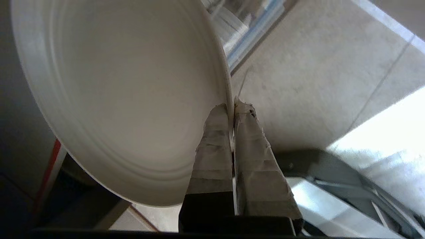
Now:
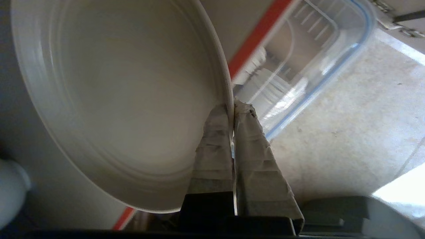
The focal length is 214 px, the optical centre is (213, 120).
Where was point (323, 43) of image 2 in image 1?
out of view
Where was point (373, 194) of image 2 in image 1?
[327, 148]
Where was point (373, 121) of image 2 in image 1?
[331, 77]
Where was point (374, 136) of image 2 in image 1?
[331, 92]
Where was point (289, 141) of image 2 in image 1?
[254, 98]
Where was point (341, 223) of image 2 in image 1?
[291, 166]
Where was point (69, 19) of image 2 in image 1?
out of view
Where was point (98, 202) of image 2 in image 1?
[38, 118]
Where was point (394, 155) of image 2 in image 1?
[347, 110]
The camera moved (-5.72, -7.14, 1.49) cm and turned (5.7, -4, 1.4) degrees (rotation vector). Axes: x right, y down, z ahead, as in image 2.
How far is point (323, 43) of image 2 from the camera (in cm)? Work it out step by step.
Same point in image 1: out of view, so can't triangulate
Depth ~ 28.5 cm
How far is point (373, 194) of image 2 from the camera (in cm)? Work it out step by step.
Same point in image 1: (327, 148)
Lens distortion: small
With the camera's turn undone = (327, 148) rotated by (-5.7, 4, -1.4) degrees = (350, 168)
Parallax in y = 168 - 194 = -26 px
Pixels from centre = 168 - 120 = 48 px
Depth = (focal length * move down - pixels from centre * move ahead) / parallax = (214 * (-7.14) - 48 * 1.49) / (-26) = (-1527.96 - 71.52) / (-26) = -1599.48 / (-26) = 61.5 cm
